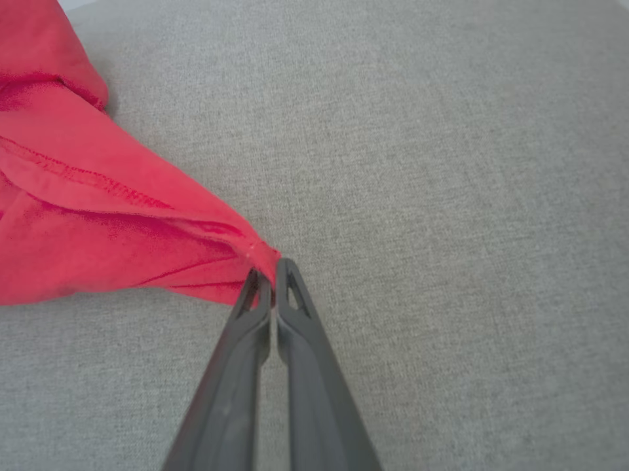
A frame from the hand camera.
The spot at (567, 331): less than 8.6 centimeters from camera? No
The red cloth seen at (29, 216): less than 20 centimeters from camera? Yes
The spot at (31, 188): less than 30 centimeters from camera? Yes
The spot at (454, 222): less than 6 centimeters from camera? No
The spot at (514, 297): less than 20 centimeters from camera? Yes
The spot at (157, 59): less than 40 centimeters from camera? Yes
